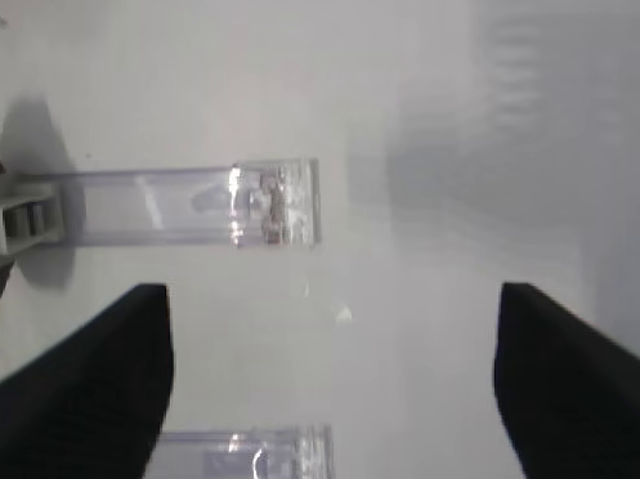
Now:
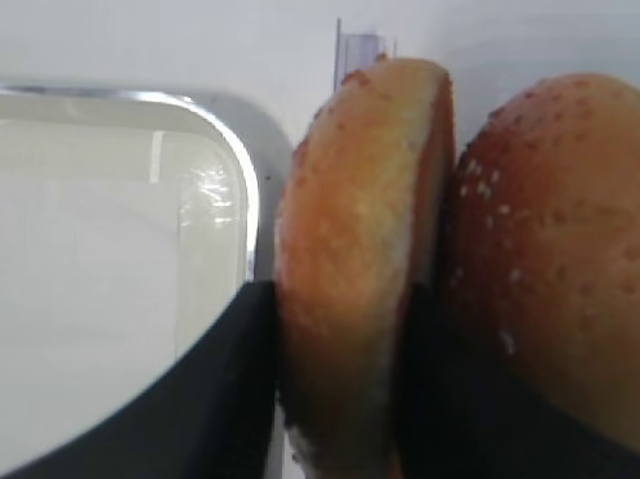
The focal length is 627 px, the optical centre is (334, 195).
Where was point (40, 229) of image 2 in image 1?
out of view
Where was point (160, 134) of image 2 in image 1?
out of view
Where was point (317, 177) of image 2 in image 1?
out of view
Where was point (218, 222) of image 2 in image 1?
out of view
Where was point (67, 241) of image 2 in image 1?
out of view
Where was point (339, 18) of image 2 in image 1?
out of view
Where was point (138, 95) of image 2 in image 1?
out of view
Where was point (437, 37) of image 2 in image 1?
out of view
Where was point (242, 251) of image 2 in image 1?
out of view
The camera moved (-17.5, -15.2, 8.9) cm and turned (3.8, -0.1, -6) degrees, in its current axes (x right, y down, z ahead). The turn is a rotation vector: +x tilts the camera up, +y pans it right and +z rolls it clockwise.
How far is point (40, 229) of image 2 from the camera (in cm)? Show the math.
In image 1: out of view, so can't triangulate
Estimated depth ≈ 20.7 cm
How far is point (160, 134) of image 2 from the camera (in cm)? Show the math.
In image 1: out of view, so can't triangulate
Estimated depth ≈ 20.0 cm
